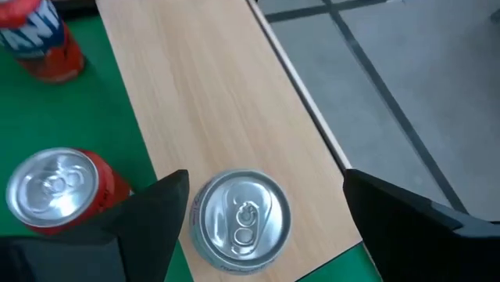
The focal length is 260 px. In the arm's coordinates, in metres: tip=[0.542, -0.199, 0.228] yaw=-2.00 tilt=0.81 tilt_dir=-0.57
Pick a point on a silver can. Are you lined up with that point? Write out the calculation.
Silver can: pixel (240, 215)
Going straight down, the gripper lands at: (255, 203)
Offset right in the image: about -0.009 m
Offset up in the image: about -0.007 m
Image right, in the arm's axes = (cos(yaw), sin(yaw)) = (cos(-2.00), sin(-2.00)) = (-0.416, -0.909)
Image up, in the arm's axes = (-sin(yaw), cos(yaw)) = (0.909, -0.416)
Move = offset right * image right + offset up * image up = -0.009 * (-0.416, -0.909) + (-0.007) * (0.909, -0.416) = (-0.003, 0.011) m
Goal = tip + move = (0.542, -0.199) + (-0.003, 0.011) = (0.539, -0.188) m
Length of the move = sqrt((-0.003)^2 + 0.011^2) = 0.011 m
Lined up (within 0.02 m)? 0.011 < 0.02, so yes
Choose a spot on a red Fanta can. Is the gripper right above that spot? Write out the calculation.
Red Fanta can: pixel (37, 39)
Going straight down, the gripper lands at: (255, 203)
Offset right in the image: about -0.208 m
Offset up in the image: about 0.166 m
Image right, in the arm's axes = (cos(yaw), sin(yaw)) = (cos(-2.00), sin(-2.00)) = (-0.416, -0.909)
Image up, in the arm's axes = (-sin(yaw), cos(yaw)) = (0.909, -0.416)
Move = offset right * image right + offset up * image up = -0.208 * (-0.416, -0.909) + 0.166 * (0.909, -0.416) = (0.237, 0.120) m
Goal = tip + move = (0.542, -0.199) + (0.237, 0.120) = (0.779, -0.079) m
Length of the move = sqrt(0.237^2 + 0.120^2) = 0.266 m
Lined up (within 0.02 m)? 0.266 >= 0.02, so no
